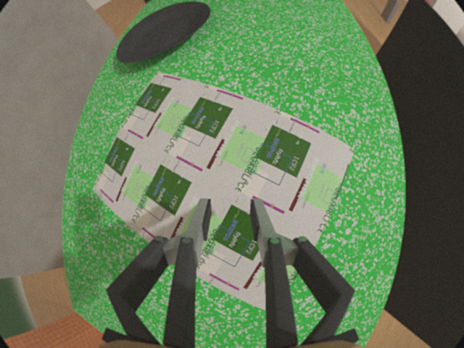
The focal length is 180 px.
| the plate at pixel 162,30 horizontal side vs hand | left |
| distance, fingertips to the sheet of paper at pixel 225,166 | 6.2 cm |
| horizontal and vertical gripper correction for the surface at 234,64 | 0.5 cm to the right, then 13.8 cm up |
